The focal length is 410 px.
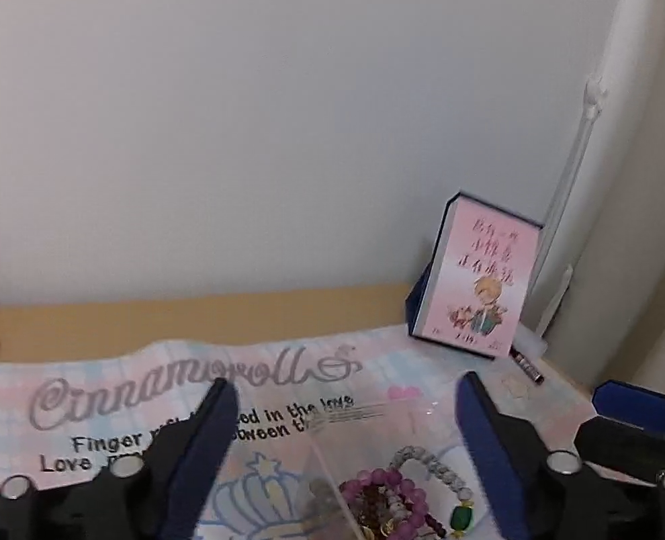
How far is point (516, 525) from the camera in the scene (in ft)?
0.214

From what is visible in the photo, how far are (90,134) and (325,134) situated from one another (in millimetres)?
221

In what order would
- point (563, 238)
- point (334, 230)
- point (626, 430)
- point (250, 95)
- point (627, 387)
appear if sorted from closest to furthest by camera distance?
point (626, 430)
point (627, 387)
point (250, 95)
point (334, 230)
point (563, 238)

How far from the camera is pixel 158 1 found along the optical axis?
0.252 meters

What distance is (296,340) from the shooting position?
0.374m

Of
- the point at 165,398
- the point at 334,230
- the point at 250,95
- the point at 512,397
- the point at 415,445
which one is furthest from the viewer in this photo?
the point at 334,230

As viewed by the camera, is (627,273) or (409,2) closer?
(409,2)

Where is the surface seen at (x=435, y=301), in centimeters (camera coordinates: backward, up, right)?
(-40.2, -3.1, 10.2)

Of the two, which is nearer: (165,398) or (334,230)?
(165,398)

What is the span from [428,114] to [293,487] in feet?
1.319

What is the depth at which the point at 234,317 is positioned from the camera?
387mm

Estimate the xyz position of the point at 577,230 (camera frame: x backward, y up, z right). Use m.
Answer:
(-0.629, 0.072, 0.425)

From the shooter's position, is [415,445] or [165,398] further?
[415,445]

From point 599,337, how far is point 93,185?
27.70 inches

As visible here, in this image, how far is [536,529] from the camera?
6.0cm

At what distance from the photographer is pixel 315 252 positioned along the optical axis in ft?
1.510

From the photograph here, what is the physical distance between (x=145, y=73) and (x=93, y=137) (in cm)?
6.6

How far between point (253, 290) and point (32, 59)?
320 mm

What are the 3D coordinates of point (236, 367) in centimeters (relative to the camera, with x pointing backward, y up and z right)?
(-31.6, -7.6, -7.7)

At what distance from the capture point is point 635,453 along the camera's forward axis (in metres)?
0.109

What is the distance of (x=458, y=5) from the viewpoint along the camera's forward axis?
1.251 ft

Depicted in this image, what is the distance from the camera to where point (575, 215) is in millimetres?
633

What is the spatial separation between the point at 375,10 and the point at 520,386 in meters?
0.418
